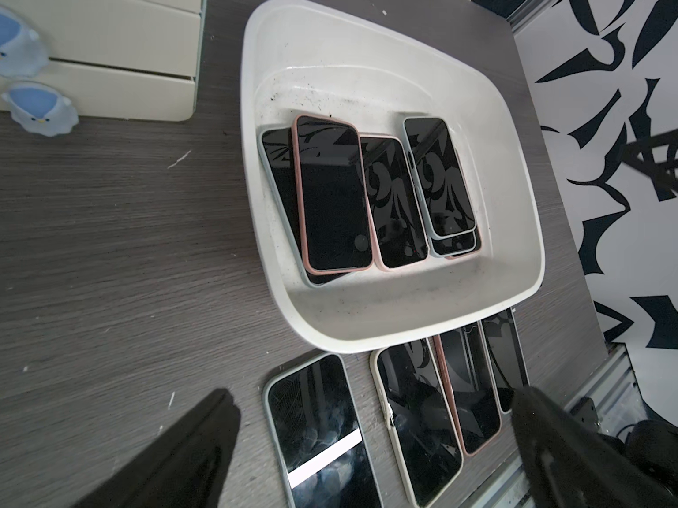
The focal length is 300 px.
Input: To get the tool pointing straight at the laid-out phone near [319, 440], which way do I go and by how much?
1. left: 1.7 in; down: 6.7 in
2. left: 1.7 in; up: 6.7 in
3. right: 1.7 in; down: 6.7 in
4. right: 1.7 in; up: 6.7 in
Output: 1
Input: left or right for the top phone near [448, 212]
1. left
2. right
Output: 2
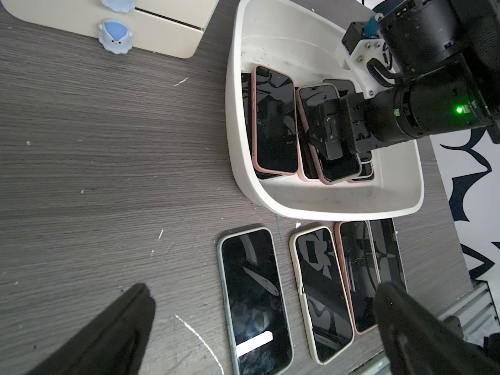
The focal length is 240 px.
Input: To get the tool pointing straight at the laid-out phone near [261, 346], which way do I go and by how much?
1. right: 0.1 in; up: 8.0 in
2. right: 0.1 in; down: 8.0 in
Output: 2
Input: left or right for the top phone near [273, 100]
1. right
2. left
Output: 1
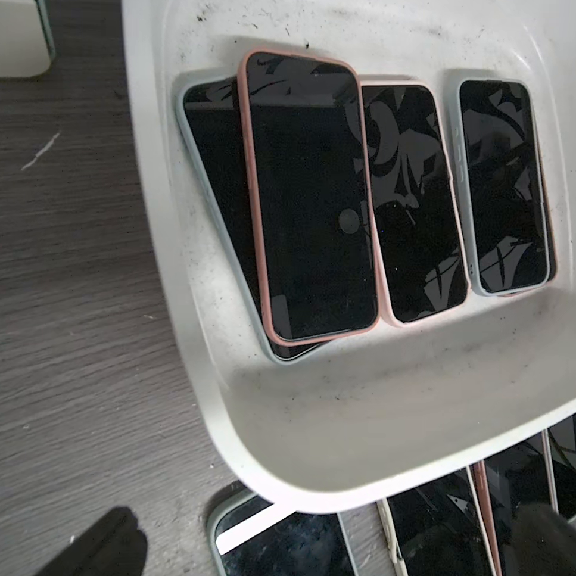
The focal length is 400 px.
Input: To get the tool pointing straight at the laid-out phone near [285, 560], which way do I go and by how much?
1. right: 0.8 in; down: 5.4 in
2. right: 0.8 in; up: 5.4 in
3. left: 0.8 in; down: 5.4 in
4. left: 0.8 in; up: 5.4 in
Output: 3
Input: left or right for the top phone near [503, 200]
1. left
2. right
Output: 2
